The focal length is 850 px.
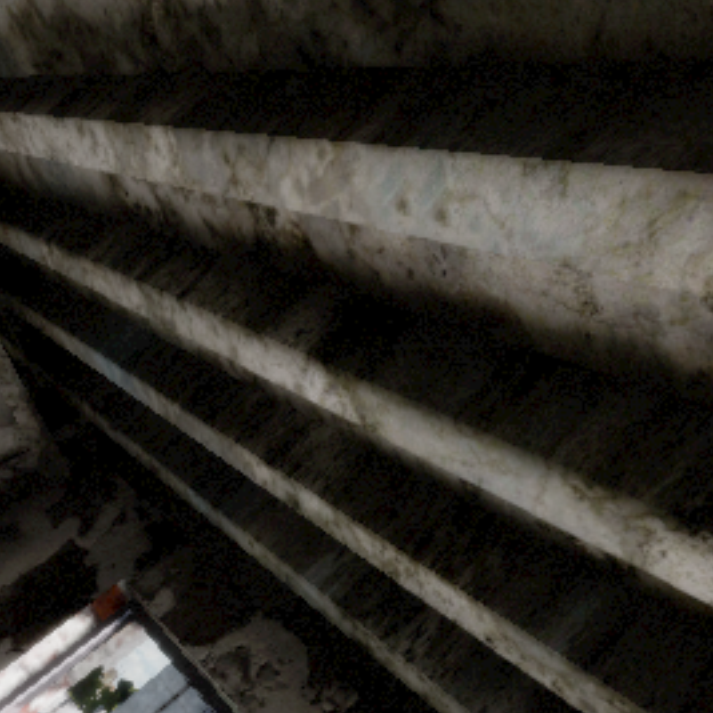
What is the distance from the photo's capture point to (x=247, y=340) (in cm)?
207

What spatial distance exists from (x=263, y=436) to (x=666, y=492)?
144 centimetres

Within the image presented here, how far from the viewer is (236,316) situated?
2.08 metres

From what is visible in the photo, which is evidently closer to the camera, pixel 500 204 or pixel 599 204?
pixel 599 204

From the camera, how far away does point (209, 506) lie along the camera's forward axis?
326 centimetres

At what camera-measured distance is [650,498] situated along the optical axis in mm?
1285

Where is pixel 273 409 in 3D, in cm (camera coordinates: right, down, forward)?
(-26, 15, 259)

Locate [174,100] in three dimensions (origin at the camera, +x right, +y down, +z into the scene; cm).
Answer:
(-41, -58, 182)

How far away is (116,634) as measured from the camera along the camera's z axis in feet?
12.7

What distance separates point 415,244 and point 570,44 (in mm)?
567

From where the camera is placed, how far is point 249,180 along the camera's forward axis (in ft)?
5.29

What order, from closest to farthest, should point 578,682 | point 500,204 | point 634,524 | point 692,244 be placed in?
point 692,244 → point 500,204 → point 634,524 → point 578,682

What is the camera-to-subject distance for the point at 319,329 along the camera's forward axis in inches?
74.2

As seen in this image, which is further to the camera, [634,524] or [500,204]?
[634,524]

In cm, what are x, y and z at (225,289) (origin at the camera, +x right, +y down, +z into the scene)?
(-35, -18, 218)

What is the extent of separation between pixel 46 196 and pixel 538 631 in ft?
8.26

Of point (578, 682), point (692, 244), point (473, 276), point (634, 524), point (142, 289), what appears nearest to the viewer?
point (692, 244)

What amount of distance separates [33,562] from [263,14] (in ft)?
10.8

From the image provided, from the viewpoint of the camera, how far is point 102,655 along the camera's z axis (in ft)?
12.6

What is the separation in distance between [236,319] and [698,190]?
4.35 feet

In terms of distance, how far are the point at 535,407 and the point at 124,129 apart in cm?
114

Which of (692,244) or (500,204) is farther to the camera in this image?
(500,204)

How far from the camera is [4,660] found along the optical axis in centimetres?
358
